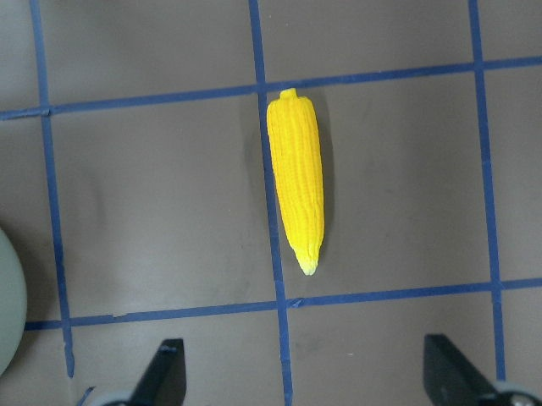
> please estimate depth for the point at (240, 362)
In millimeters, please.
442
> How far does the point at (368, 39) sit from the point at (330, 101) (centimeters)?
7.7
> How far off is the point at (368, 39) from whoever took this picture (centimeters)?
42.2
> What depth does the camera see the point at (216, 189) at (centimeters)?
43.4
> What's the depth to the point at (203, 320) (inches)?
17.4
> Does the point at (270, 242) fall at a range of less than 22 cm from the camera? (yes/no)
No
